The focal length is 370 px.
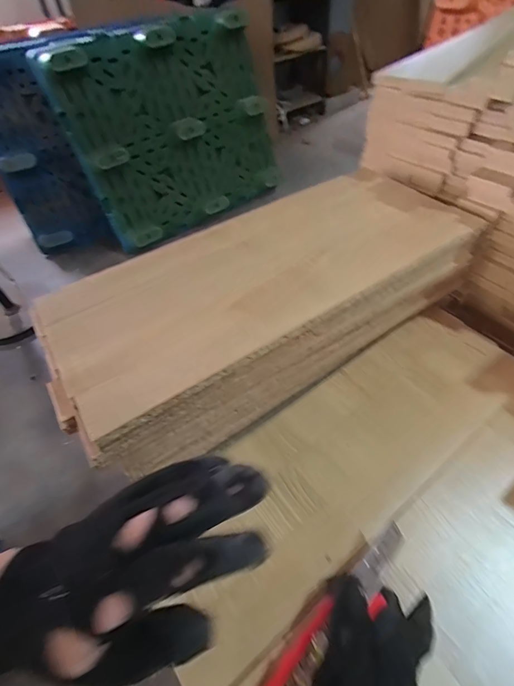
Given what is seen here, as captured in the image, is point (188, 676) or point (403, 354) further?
point (403, 354)

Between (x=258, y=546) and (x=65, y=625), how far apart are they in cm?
10.1

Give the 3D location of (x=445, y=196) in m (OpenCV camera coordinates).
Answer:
(0.269, -0.208, 0.520)

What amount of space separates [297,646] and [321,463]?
149 mm

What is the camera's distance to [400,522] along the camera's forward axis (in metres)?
0.33

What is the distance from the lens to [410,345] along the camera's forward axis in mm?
461

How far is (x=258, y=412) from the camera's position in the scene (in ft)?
1.33

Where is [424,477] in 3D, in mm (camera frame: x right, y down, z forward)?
(163, 131, 356)

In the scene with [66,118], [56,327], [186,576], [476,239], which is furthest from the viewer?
[66,118]

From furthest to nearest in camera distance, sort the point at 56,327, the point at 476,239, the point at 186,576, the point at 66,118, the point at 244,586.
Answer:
the point at 66,118, the point at 476,239, the point at 56,327, the point at 244,586, the point at 186,576

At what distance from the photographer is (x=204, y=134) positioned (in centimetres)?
194.8

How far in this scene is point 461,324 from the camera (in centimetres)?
48.5

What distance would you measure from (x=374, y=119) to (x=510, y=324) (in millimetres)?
357

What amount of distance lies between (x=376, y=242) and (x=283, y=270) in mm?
112

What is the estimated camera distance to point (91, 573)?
18.1 centimetres

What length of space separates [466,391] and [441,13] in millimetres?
2239

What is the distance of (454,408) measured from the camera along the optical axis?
40.3 centimetres

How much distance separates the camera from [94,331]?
0.35m

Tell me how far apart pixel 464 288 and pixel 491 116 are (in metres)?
0.23

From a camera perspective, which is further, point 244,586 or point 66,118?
point 66,118

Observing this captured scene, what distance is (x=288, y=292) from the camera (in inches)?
14.21

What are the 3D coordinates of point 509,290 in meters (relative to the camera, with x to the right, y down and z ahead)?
(0.332, -0.069, 0.481)

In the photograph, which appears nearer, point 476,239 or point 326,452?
point 326,452
